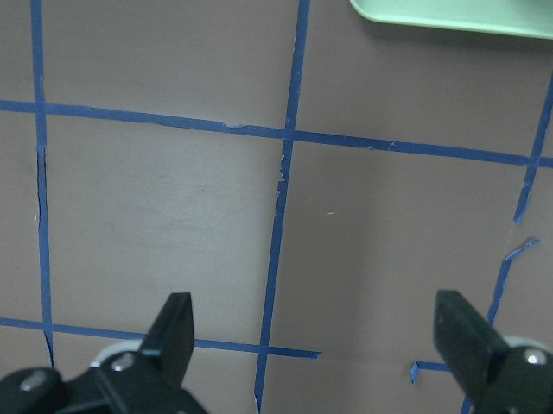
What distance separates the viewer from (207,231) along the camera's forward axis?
41.2 cm

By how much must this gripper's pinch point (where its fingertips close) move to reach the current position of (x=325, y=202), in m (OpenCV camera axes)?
(0.030, -0.042, 0.245)

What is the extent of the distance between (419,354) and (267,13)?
1.264ft

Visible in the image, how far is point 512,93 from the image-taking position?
377 mm

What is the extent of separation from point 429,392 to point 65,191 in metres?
0.449

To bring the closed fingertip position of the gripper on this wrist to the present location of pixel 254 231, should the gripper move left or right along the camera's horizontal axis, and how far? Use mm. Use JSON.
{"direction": "left", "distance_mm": 41}

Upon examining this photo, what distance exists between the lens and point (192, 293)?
43.0cm

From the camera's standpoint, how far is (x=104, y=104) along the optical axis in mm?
383

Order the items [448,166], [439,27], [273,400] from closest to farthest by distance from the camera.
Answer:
[439,27] → [448,166] → [273,400]

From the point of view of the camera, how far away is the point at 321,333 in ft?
1.446

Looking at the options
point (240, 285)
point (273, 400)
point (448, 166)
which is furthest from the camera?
point (273, 400)

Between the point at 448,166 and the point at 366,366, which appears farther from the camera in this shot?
the point at 366,366

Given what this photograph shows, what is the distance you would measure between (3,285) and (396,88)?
451mm

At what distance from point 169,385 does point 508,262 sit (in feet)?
1.383

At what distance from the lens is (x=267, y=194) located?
40.3cm

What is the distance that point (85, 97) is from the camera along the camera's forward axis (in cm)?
38.2

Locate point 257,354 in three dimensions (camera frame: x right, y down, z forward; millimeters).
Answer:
(-29, 165, 448)

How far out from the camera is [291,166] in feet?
1.299

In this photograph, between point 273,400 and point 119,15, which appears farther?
point 273,400

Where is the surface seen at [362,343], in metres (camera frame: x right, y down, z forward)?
(0.086, 0.152, 0.443)

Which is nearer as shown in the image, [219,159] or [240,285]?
[219,159]

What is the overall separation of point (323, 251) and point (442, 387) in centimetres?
21.4

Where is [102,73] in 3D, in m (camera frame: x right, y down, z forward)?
(-0.169, -0.123, 0.376)

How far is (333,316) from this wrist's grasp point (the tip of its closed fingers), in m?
0.291

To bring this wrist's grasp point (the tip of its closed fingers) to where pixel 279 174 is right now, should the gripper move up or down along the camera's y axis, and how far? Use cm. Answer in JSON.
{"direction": "up", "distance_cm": 6.9}

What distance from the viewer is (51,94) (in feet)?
1.251

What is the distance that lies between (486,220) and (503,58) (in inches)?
6.11
